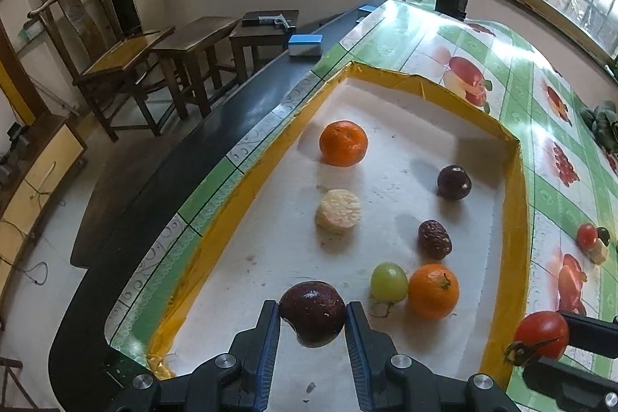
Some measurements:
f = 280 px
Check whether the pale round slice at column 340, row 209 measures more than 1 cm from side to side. Yes
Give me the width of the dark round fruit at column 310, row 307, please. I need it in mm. roughly 24 mm
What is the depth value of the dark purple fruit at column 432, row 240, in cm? Roughly 18.2 cm from the viewpoint.
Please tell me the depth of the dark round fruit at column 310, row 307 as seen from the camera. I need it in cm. Estimated at 11.2 cm.
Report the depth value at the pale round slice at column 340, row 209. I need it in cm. 18.7 cm from the camera.
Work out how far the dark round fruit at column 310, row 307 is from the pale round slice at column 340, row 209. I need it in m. About 0.092 m.
